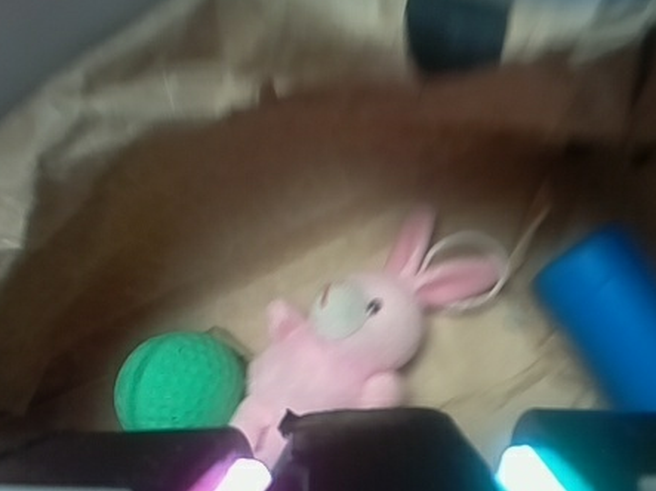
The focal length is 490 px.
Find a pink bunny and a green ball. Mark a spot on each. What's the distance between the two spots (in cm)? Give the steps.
Pink bunny: pixel (351, 339), depth ≈ 15.9 cm
Green ball: pixel (179, 382), depth ≈ 15.7 cm
Difference across the image ≈ 5.7 cm
Depth difference = 15.9 − 15.7 = 0.2 cm
Distance = √(difference across the image² + depth difference²) = √(5.7² + 0.2²) = 5.7 cm
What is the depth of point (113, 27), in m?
0.112
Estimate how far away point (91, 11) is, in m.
0.108
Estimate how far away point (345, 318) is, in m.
0.162
